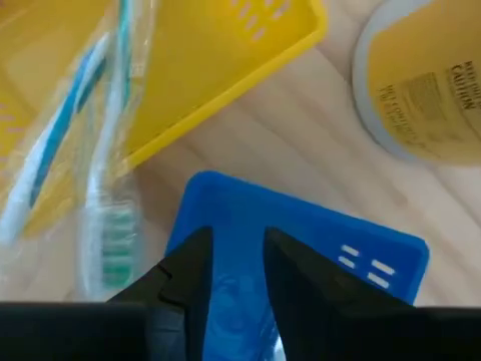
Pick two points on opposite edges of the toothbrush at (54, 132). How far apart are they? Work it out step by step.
Real span ≈ 9.3 cm
Edges: (0, 241), (104, 34)
Span in pixels = √((104 - 0)² + (241 - 34)²) = 232 px
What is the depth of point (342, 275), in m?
0.072
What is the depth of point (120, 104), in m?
0.136
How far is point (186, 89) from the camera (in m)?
0.180
